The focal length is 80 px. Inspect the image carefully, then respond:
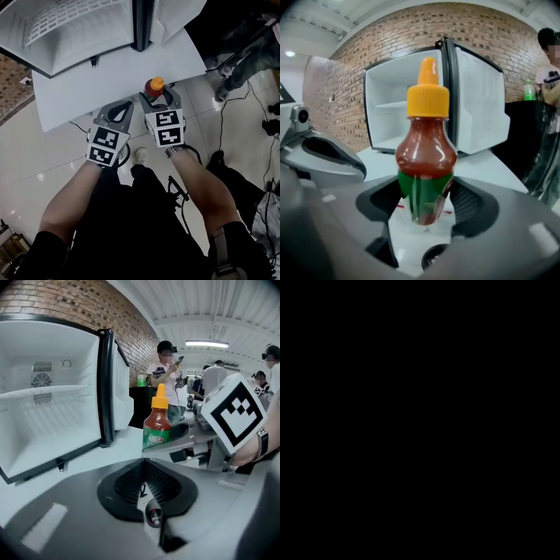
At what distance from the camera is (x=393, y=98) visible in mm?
534

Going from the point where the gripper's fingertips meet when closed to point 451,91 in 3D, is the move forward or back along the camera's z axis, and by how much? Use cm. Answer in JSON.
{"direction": "forward", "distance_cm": 11.5}

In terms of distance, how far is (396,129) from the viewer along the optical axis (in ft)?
1.977

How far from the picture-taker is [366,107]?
37.3cm

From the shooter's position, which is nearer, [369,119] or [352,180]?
[352,180]

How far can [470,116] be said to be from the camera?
218mm

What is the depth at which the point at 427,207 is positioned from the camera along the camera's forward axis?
68 millimetres

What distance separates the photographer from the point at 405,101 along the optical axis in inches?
13.86

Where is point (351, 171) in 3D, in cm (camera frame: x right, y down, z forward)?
(-7.1, 3.3, 7.1)

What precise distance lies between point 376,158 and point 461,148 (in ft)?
1.353

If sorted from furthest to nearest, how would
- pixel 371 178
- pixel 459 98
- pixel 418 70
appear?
pixel 418 70
pixel 371 178
pixel 459 98

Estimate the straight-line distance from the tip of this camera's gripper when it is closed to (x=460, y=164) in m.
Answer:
0.269

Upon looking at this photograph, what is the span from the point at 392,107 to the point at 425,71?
527mm

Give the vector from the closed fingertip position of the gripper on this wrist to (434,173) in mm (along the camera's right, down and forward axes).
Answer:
(11, -26, -54)

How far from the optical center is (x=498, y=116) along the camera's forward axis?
0.319 meters

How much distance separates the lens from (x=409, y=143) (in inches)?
2.43

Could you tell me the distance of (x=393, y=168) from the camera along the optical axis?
0.328 meters

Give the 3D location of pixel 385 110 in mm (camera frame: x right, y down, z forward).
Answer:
(-223, -188, 498)

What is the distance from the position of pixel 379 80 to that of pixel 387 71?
0.308ft

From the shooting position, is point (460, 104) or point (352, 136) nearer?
point (460, 104)

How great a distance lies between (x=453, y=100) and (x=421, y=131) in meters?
0.229

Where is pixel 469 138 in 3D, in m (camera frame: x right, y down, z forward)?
(0.157, -0.004, 0.239)

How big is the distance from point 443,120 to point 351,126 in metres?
1.360

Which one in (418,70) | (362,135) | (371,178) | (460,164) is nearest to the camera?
(371,178)

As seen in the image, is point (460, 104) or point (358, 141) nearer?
point (460, 104)

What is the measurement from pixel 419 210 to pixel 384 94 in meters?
0.580

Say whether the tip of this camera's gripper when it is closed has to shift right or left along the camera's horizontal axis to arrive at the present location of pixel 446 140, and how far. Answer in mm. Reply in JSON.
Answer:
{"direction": "right", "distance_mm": 21}
